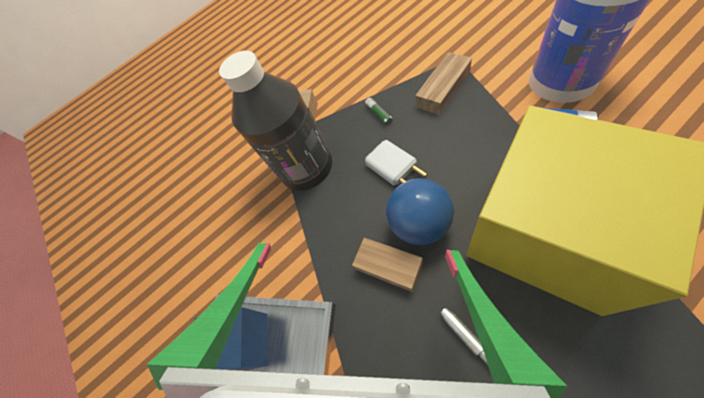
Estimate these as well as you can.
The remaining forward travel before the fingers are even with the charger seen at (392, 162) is one hundred thirty-seven millimetres.
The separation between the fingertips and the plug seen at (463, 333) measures one hundred twelve millimetres.
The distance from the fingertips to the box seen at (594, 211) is one hundred thirty-eight millimetres.
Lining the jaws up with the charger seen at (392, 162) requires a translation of thirty-two millimetres right and eight millimetres up.
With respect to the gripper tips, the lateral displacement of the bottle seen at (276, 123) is sixty-nine millimetres left.
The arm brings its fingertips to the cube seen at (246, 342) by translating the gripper eighty-five millimetres left, ninety millimetres down and one millimetre back.
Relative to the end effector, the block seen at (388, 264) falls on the right.
